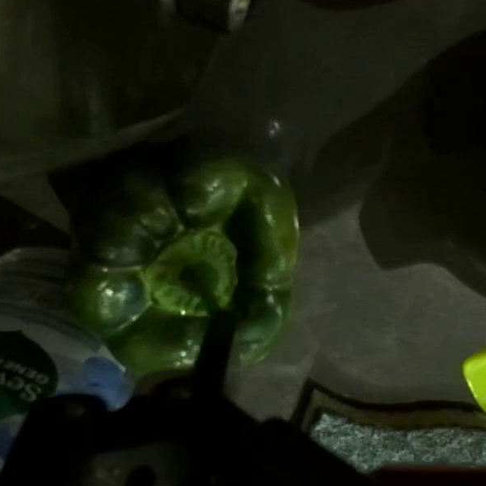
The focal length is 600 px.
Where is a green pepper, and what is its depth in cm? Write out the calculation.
Location: (183, 221)
Endpoints: (73, 261), (296, 257)
Size in pixels = sqrt((296 - 73)^2 + (261 - 257)^2) = 223 px
Actual size: about 7.0 cm
Depth = focal length * actual size / size in pixels = 600 * 7.0 / 223 = 18.8 cm
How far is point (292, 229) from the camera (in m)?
0.19
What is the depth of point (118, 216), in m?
0.18
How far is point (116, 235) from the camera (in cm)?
17.9
